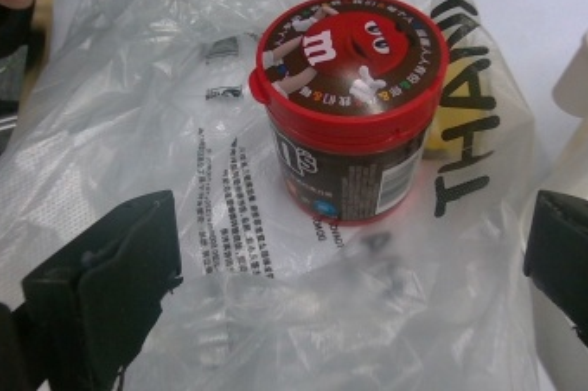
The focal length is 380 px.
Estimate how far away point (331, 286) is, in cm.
15.5
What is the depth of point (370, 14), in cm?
12.9
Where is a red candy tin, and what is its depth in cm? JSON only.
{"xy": [348, 73], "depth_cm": 11.5}
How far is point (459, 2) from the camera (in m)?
0.176
